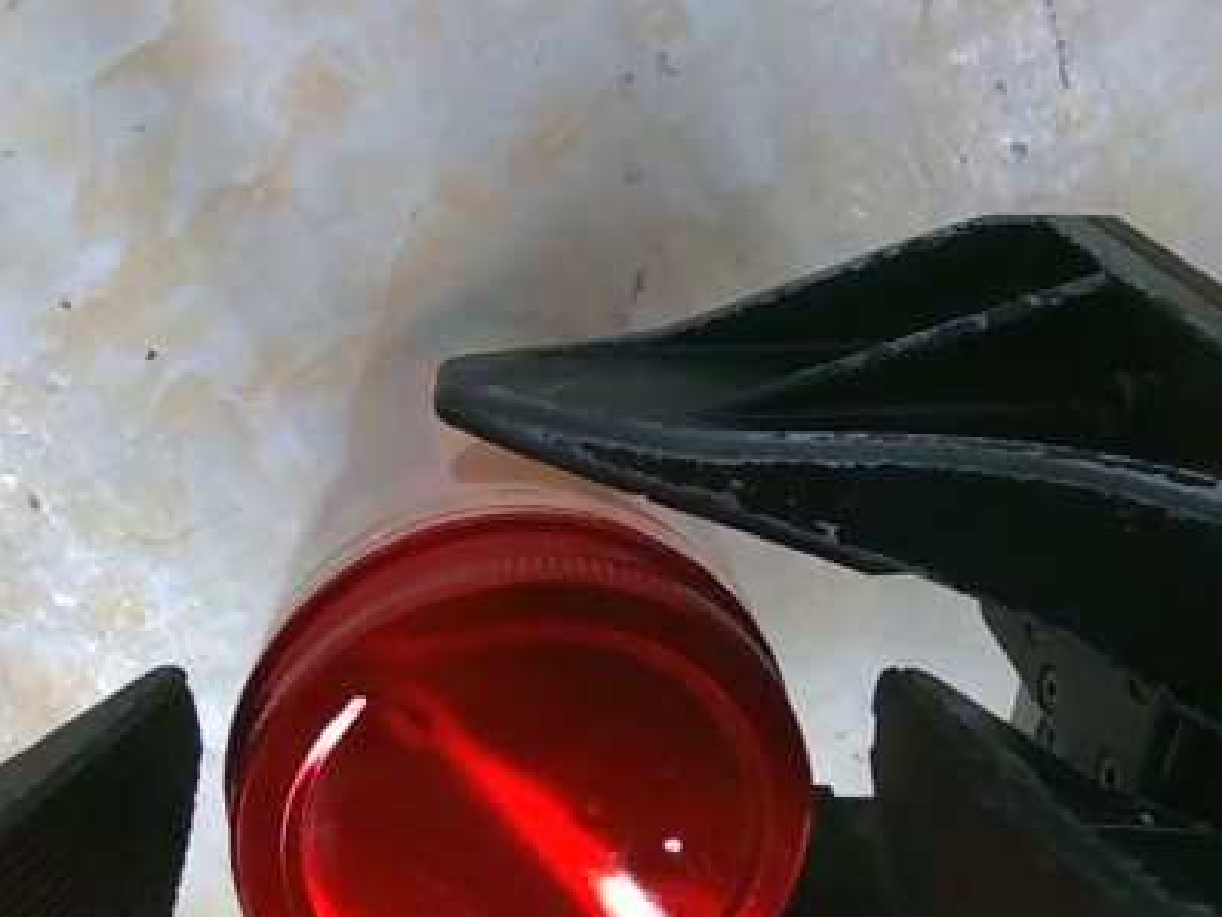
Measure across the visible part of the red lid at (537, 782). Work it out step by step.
True span ≈ 6.1 cm
Endpoints: (238, 882), (787, 699)
Span in pixels = √((787 − 238)² + (882 − 699)²) = 579 px
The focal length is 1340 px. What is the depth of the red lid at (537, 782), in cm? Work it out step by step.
Depth = focal length × true span / span in pixels = 1340 × 6.1 / 579 = 14.1 cm
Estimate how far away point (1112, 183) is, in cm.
24.4
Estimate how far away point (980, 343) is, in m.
0.151
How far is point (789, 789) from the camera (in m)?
0.143
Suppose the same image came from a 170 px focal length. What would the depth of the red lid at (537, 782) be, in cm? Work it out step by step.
Depth = focal length × true span / span in pixels = 170 × 6.1 / 579 = 1.8 cm
